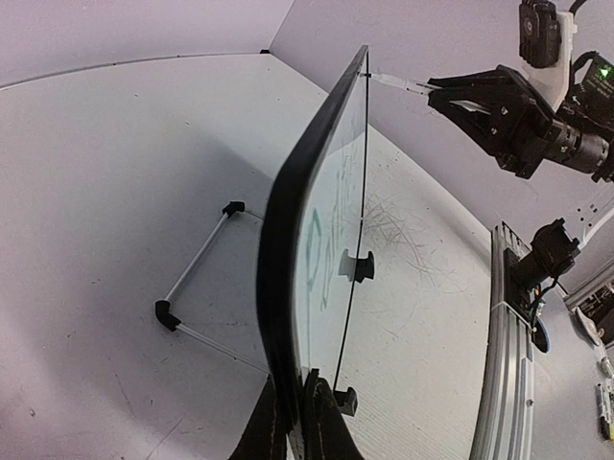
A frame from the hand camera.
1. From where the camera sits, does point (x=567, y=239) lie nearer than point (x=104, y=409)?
No.
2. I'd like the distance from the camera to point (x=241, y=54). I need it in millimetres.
About 680 mm.
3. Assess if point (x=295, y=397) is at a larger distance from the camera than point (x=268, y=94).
No.
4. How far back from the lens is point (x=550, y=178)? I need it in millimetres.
About 581 mm.
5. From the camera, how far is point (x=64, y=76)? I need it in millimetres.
About 351 mm.
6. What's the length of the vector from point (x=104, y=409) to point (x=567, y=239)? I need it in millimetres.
About 652 mm.
